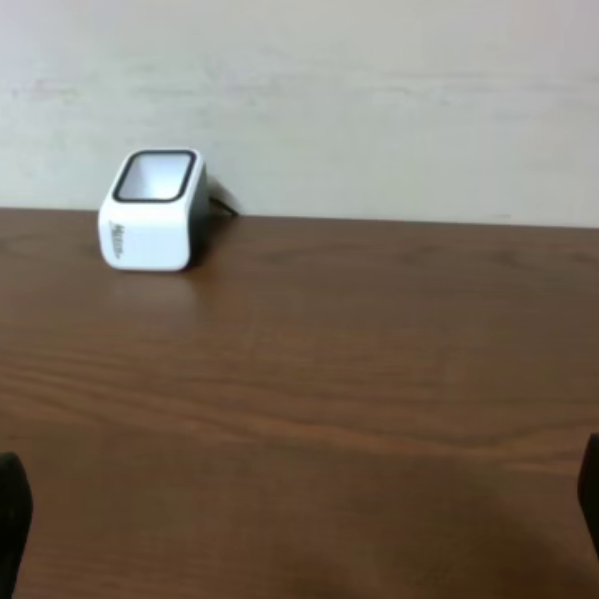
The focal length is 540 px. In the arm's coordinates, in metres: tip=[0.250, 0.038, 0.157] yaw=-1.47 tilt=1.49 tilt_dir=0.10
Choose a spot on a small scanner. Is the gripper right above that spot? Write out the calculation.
Small scanner: pixel (155, 207)
Going straight down, the gripper lands: below the picture
Offset right in the picture: about -0.130 m
Offset up in the picture: about 0.398 m
Picture right, in the arm's axes = (cos(yaw), sin(yaw)) = (cos(-1.47), sin(-1.47)) = (0.101, -0.995)
Picture up, in the arm's axes = (-sin(yaw), cos(yaw)) = (0.995, 0.101)
Move = offset right * picture right + offset up * picture up = -0.130 * (0.101, -0.995) + 0.398 * (0.995, 0.101) = (0.383, 0.170) m
Goal = tip + move = (0.250, 0.038) + (0.383, 0.170) = (0.633, 0.208) m
Length of the move = sqrt(0.383^2 + 0.170^2) = 0.419 m
Lined up (within 0.02 m)? 0.419 >= 0.02, so no
